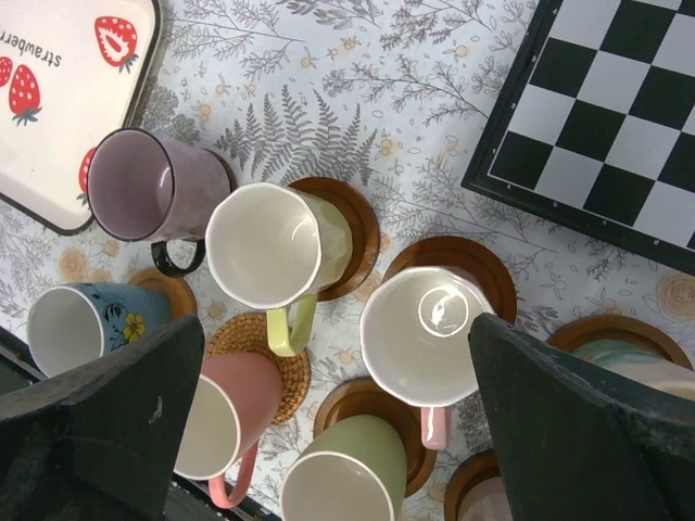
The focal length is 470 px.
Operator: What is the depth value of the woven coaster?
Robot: 428 millimetres
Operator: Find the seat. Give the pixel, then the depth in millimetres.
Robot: Not in frame
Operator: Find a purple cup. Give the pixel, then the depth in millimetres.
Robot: <140, 185>, 429 millimetres
